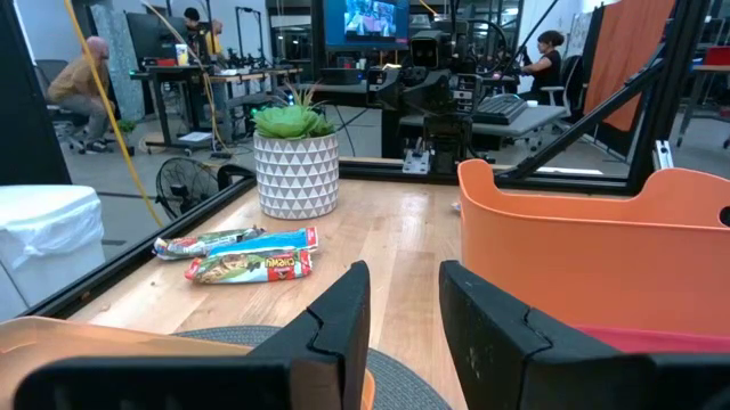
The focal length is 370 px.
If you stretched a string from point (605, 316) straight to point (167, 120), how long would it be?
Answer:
It's about 394.8 centimeters.
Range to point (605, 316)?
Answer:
Around 30.9 centimeters.
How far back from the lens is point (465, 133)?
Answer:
I'd say 70.2 centimeters.
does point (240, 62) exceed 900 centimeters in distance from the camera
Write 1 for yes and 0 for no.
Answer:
0
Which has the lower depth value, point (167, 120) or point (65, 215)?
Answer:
That would be point (65, 215).
